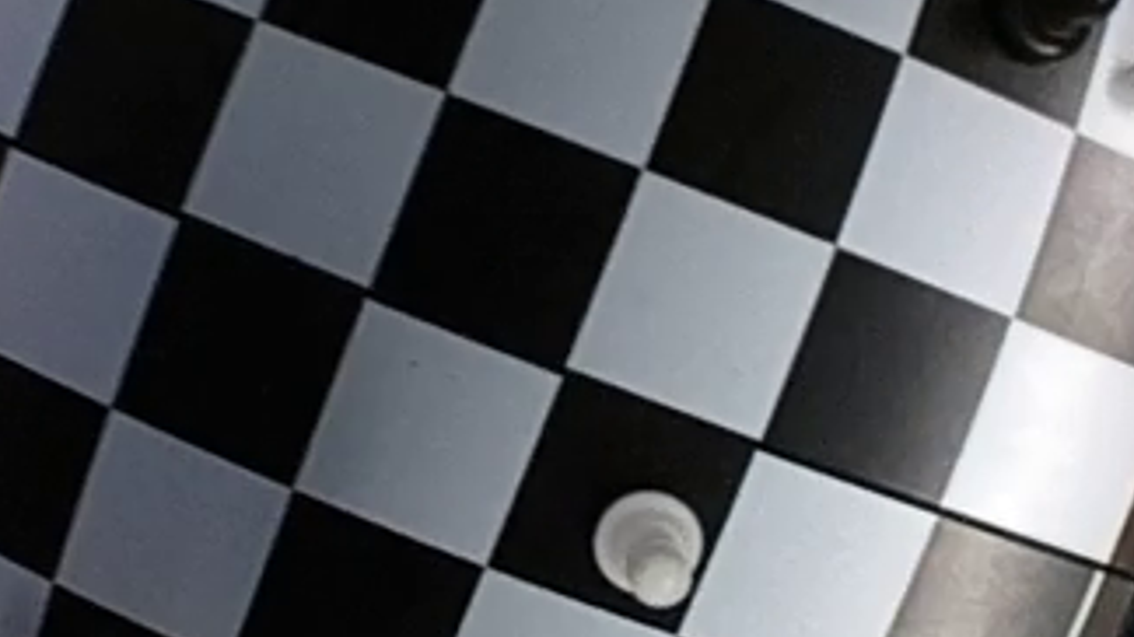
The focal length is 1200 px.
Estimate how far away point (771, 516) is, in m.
0.175
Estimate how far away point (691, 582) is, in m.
0.174
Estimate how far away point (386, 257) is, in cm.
17.7
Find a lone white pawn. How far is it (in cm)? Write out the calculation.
Position in the image: (645, 547)
Edge pixels: (599, 521), (696, 570)
Apparent size = √((696 − 599)² + (570 − 521)²) = 109 px
True size ≈ 1.6 cm
Depth = focal length × true size / apparent size = 1200 × 1.6 / 109 = 17.6 cm
